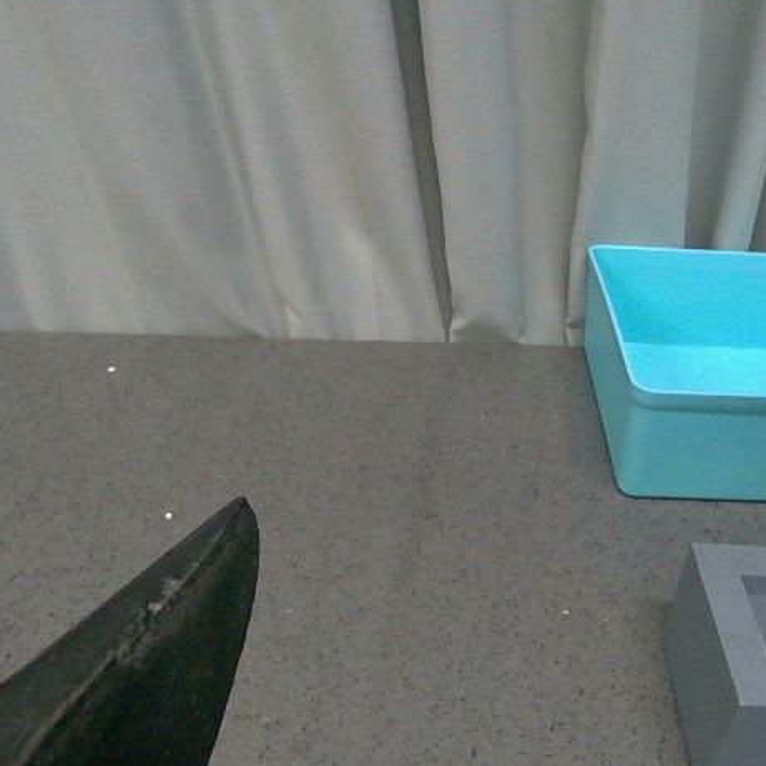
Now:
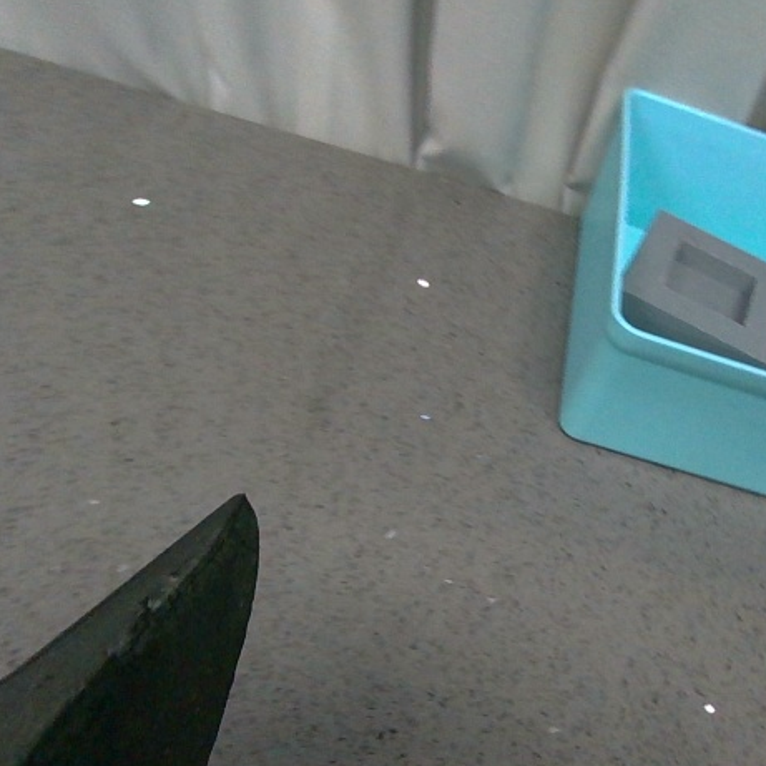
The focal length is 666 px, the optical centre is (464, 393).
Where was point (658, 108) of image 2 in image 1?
[617, 253]
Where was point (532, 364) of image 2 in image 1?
[581, 453]
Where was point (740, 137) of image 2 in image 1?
[684, 256]
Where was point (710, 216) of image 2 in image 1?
[683, 319]
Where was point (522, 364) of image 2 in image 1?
[574, 455]
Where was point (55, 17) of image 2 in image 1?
[174, 303]
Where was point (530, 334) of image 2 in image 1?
[573, 433]
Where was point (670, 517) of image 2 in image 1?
[725, 535]
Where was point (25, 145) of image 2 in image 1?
[170, 391]
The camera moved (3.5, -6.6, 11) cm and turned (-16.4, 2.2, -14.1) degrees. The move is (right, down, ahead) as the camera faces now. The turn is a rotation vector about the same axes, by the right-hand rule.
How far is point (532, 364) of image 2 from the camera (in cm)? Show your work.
Same point in image 1: (581, 453)
Lens distortion: small
Without the rotation = (581, 453) rotated by (16.4, -2.2, 14.1) degrees = (561, 287)
Shift in y = 287 - 364 = -77 px
Pixels from centre = 287 - 393 = -106 px
Depth = (focal length * move down - pixels from centre * move ahead) / shift = (666 * (-6.6) - (-106) * 11) / (-77) = (-4395.6 - (-1166)) / (-77) = -3229.6 / (-77) = 41.9 cm
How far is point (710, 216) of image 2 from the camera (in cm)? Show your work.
Same point in image 1: (683, 319)
Lens distortion: small
Without the rotation = (683, 319) rotated by (16.4, -2.2, 14.1) degrees = (704, 176)
Shift in y = 176 - 216 = -40 px
Pixels from centre = 176 - 393 = -217 px
Depth = (focal length * move down - pixels from centre * move ahead) / shift = (666 * (-6.6) - (-217) * 11) / (-40) = (-4395.6 - (-2387)) / (-40) = -2008.6 / (-40) = 50.2 cm
